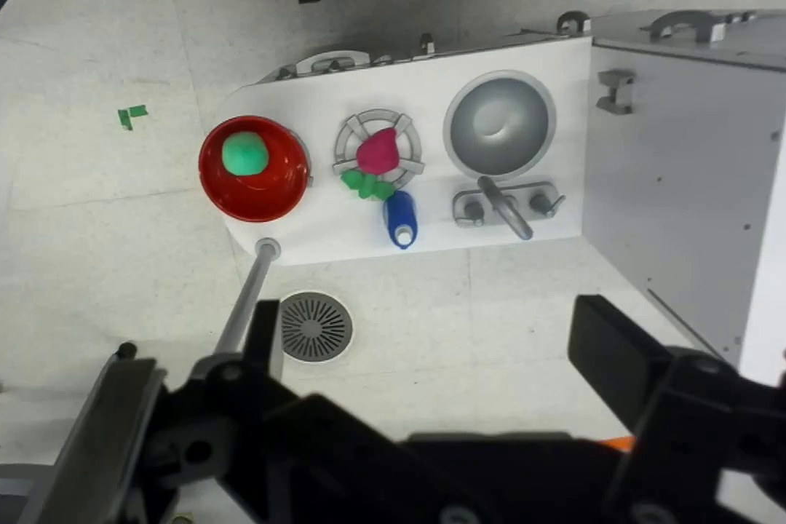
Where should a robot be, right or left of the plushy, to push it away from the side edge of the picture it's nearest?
left
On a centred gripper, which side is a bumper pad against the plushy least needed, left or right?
right
